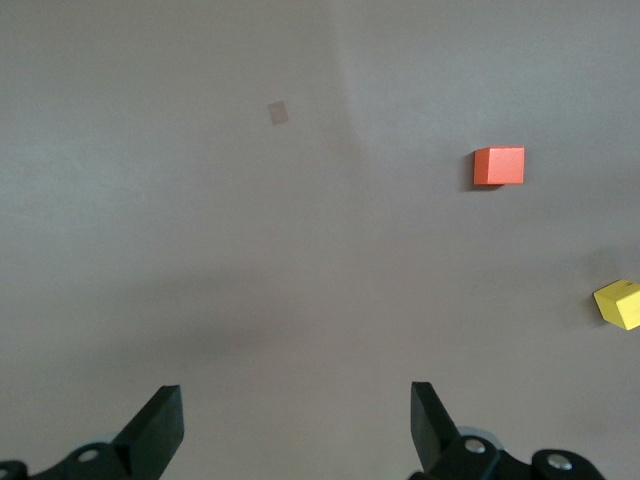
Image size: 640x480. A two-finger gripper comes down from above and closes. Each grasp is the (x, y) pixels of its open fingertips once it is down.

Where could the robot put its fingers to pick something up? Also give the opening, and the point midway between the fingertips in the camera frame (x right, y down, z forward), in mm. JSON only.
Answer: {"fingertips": [[476, 144], [514, 187]], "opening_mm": 84, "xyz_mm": [242, -109, 540]}

